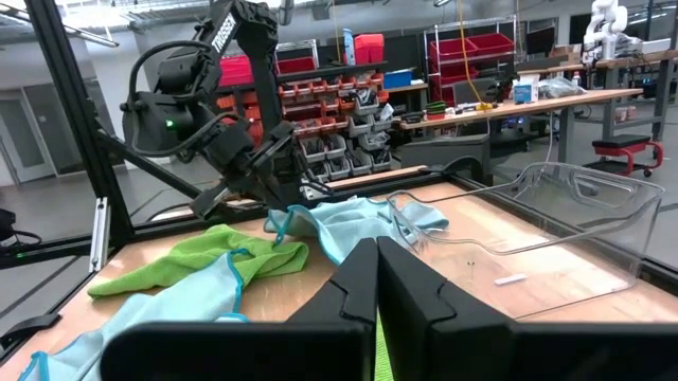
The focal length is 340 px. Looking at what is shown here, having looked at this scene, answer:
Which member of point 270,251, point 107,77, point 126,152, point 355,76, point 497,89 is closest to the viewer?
point 270,251

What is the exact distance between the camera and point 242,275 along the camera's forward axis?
0.463 m

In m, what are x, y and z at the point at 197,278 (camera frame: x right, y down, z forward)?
(-0.199, 0.120, 0.473)

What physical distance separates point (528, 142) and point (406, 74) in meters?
2.032

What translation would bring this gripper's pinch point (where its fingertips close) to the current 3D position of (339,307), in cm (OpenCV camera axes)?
(-1.1, 0.2, -4.7)

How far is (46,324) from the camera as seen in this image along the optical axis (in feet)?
1.476

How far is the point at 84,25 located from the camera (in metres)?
4.535

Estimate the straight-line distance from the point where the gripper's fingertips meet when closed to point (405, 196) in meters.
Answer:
0.649

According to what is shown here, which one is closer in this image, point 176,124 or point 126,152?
point 176,124

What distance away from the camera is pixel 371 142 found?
8.049 ft

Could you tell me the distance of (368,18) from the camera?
4.899 m

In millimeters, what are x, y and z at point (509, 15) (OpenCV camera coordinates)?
(2427, -2568, 4911)

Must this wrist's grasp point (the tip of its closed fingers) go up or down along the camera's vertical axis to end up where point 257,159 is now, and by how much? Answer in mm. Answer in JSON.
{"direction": "up", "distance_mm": 64}

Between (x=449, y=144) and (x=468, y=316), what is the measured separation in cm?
219.2

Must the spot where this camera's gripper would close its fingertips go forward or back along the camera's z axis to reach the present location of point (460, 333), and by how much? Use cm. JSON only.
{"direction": "back", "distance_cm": 6.1}

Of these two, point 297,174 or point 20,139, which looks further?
point 20,139

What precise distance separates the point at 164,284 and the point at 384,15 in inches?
206.57

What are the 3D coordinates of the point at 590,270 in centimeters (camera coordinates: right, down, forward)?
(29.6, 9.2, 40.2)

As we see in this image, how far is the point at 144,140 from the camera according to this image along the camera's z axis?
0.407 metres

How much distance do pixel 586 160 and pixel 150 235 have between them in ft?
11.228

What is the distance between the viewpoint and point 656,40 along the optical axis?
3009 mm

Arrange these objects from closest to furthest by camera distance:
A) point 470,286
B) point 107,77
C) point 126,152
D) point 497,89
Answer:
point 470,286 → point 126,152 → point 497,89 → point 107,77

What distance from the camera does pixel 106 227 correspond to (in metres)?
0.656

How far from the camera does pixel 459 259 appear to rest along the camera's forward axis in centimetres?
46.8

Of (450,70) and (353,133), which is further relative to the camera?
(450,70)

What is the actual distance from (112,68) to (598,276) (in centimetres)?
587.9

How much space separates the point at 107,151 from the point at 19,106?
519.0 cm
